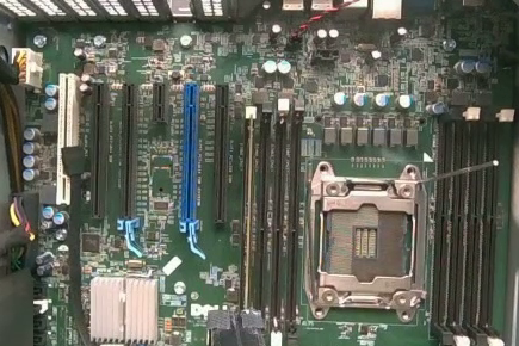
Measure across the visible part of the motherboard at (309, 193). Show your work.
Real size ~ 31.8 cm
Edge pixels: (27, 181), (509, 202)
Apparent size = sqrt((509 - 27)**2 + (202 - 181)**2) = 482 px
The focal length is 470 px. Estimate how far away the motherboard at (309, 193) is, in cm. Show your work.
Distance = focal length * real size / apparent size = 470 * 31.8 / 482 = 31.0 cm
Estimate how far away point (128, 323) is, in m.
0.31
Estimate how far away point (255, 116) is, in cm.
30.6
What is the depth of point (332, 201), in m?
0.30
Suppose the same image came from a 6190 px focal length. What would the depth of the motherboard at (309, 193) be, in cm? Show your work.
Distance = focal length * real size / apparent size = 6190 * 31.8 / 482 = 408.4 cm
